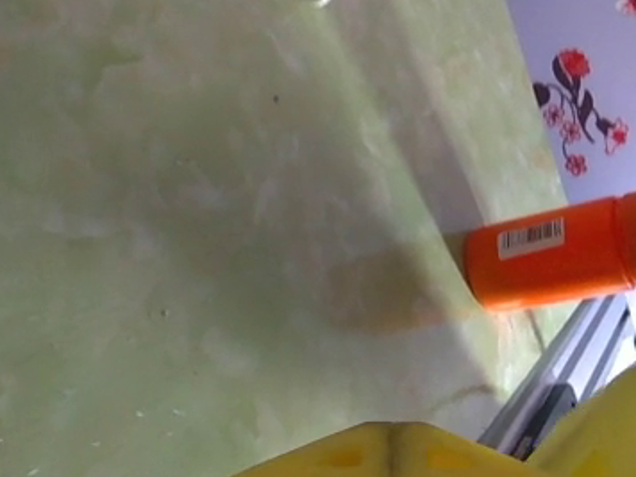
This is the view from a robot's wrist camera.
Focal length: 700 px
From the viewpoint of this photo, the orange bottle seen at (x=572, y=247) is 36.2 cm away.
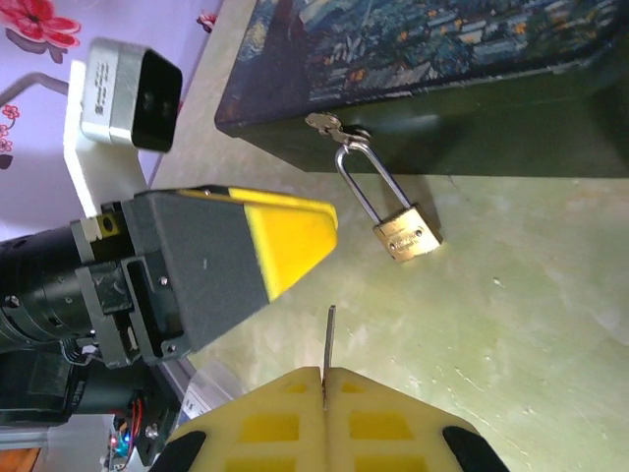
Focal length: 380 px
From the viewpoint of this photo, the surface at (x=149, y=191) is 13.3 cm away.
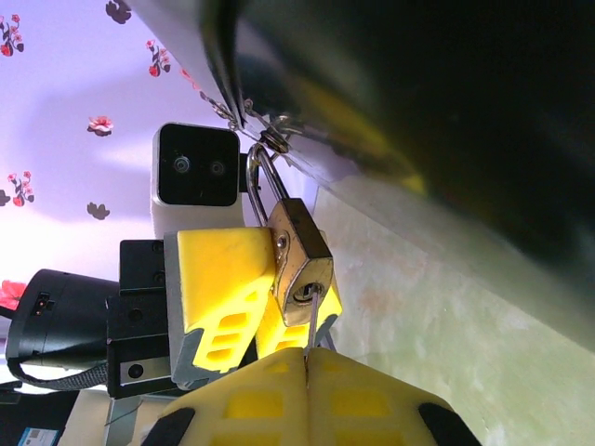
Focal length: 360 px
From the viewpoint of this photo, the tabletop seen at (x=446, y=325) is 22.6 cm away.
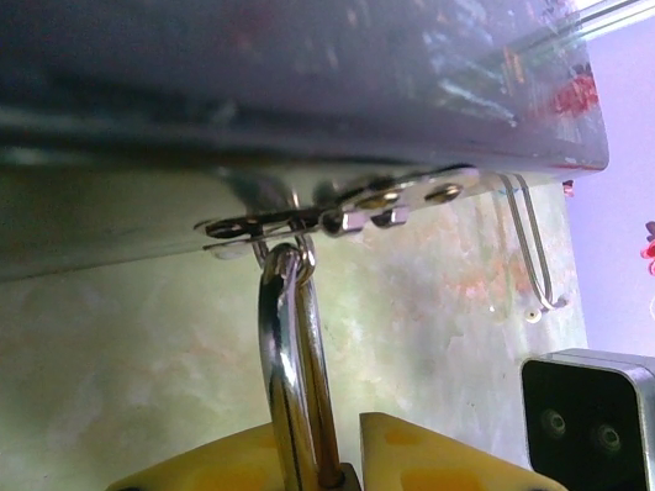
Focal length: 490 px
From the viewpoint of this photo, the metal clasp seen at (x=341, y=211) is 7.1 cm away.
